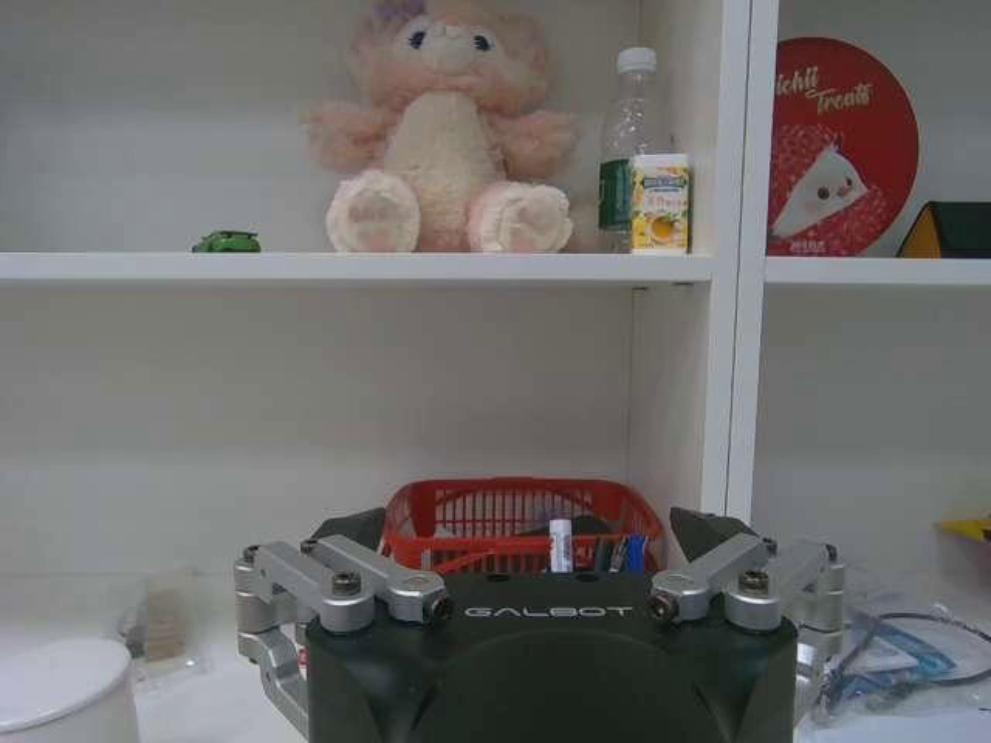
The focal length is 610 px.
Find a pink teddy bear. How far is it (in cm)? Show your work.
Position in the image: (445, 138)
Edge pixels: (308, 126), (572, 126)
Size in pixels = 572 - 308 = 264 px
True size: about 23.6 cm
Distance from the camera = focal length * true size / size in pixels = 610 * 23.6 / 264 = 54.5 cm
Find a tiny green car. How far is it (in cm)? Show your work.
Position in the image: (228, 240)
Edge pixels: (200, 242), (257, 242)
Size in pixels = 257 - 200 = 57 px
True size: about 4.8 cm
Distance from the camera = focal length * true size / size in pixels = 610 * 4.8 / 57 = 51.4 cm
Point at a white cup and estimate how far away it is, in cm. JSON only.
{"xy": [67, 692], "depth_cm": 34.0}
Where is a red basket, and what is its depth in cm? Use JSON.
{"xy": [445, 525], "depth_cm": 68.2}
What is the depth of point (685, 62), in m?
0.491
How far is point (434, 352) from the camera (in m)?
0.677
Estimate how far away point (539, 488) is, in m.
0.685
